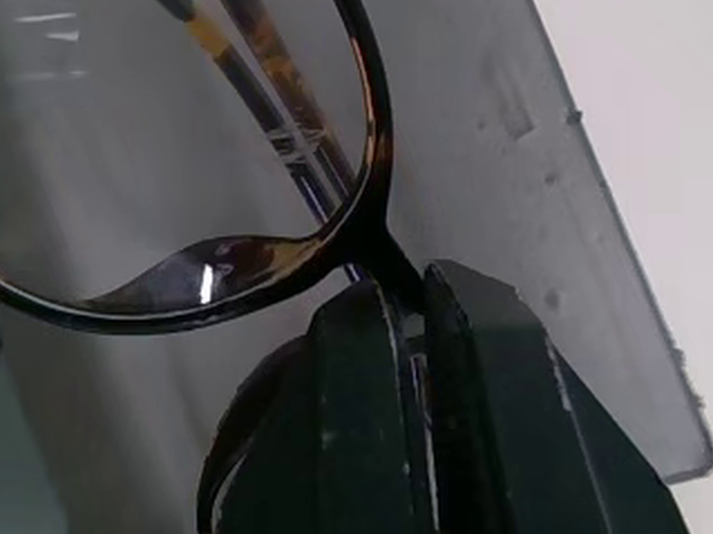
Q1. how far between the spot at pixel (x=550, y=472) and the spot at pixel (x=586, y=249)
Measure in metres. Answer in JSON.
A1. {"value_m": 0.097}

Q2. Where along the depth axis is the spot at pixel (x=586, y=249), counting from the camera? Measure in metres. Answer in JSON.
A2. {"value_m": 0.158}

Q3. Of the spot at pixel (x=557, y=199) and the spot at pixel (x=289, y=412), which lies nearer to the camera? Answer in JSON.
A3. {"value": "spot at pixel (x=289, y=412)"}

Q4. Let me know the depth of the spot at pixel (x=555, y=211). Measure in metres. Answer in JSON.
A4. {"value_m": 0.159}

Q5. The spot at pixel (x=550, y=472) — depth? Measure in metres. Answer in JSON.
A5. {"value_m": 0.066}

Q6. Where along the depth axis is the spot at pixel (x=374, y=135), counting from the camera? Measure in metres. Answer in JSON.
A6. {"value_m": 0.109}

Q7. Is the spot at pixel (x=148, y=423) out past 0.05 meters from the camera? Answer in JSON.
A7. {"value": true}

